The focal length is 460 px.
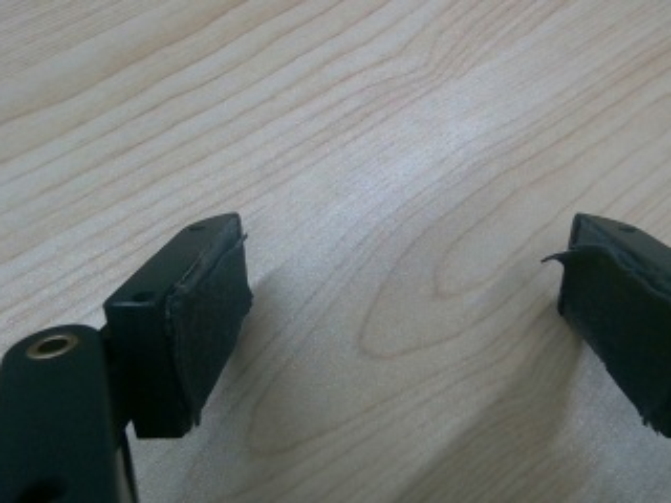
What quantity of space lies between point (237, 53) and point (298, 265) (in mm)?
75

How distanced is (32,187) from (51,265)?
2.5 centimetres

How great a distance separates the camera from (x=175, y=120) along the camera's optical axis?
0.132 meters

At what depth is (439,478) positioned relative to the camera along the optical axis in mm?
89

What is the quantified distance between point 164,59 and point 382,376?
115 millimetres

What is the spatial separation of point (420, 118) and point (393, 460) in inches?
3.50

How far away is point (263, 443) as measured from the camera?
0.094 metres

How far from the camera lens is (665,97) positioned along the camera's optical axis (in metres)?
0.127

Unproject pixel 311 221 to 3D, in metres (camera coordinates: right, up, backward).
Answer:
(-0.006, 0.008, -0.116)

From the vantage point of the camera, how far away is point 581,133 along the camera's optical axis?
4.83 inches

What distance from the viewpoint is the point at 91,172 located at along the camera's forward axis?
126 millimetres

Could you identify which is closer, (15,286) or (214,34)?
(15,286)

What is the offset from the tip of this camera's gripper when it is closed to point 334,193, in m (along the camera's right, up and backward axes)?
(-0.019, 0.017, -0.008)

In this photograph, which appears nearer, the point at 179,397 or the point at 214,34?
the point at 179,397

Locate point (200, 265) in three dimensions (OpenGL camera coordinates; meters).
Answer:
(-0.021, -0.002, -0.074)

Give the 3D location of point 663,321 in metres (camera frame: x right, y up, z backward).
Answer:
(0.048, -0.010, -0.063)

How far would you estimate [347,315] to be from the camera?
0.342ft

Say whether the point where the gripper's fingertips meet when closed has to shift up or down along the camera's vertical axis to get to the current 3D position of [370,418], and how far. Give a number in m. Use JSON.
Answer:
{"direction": "down", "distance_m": 0.033}

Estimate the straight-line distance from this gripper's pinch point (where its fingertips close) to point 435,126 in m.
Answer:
0.042

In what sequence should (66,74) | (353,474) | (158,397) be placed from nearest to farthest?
(158,397) < (353,474) < (66,74)

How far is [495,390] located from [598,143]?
76 millimetres

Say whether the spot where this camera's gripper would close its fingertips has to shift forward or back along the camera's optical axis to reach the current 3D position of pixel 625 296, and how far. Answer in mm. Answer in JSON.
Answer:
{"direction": "back", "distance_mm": 39}

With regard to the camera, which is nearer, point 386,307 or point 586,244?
point 586,244

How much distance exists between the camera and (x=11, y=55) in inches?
5.81

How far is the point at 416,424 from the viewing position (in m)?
0.093

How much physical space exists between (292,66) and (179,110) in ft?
0.117

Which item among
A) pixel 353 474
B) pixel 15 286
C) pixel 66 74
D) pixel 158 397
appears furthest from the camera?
pixel 66 74
